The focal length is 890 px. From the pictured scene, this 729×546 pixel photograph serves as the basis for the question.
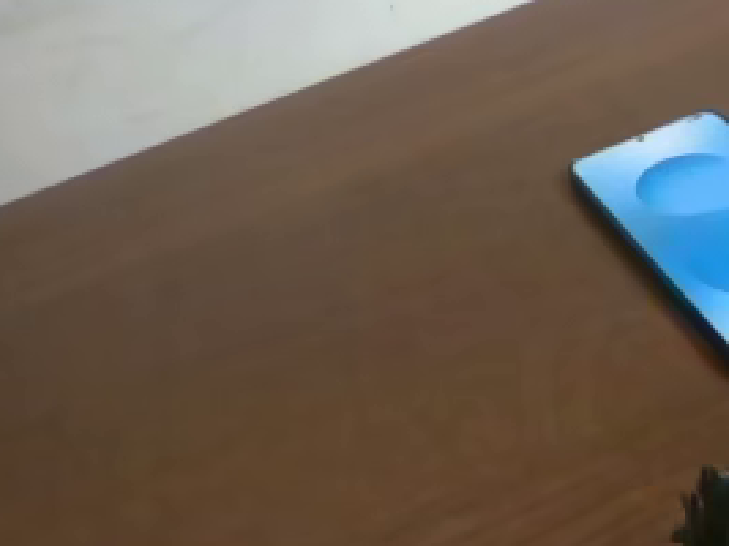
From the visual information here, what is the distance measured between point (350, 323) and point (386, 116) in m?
0.20

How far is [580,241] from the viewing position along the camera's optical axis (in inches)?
15.70

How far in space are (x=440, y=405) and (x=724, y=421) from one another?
0.10 metres

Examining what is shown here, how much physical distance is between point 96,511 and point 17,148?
1.108 feet

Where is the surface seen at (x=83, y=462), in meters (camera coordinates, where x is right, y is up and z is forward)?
(-0.121, -0.081, 0.381)

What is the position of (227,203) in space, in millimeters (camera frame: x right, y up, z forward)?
(-82, 42, 524)

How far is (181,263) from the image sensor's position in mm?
486

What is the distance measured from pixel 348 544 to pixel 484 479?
0.05 m

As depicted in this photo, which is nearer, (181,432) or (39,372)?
(181,432)

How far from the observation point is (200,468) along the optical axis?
359 millimetres

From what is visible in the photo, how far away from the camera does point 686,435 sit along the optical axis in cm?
30.4

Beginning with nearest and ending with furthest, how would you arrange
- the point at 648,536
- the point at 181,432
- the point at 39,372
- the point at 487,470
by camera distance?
the point at 648,536 → the point at 487,470 → the point at 181,432 → the point at 39,372

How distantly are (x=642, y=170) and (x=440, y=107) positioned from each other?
6.26 inches

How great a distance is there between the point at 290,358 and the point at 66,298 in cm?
17.0

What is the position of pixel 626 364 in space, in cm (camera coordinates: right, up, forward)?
(9.5, -3.3, 33.5)

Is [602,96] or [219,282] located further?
[602,96]

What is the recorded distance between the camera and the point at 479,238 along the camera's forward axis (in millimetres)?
423

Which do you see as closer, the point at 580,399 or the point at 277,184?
the point at 580,399

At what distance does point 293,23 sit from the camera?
599 millimetres

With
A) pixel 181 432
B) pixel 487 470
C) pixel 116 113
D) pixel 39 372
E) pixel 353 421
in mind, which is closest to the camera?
pixel 487 470

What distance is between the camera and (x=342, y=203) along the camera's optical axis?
19.09 inches

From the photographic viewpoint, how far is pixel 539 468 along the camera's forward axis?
0.31 meters

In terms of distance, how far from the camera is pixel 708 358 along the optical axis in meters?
0.33
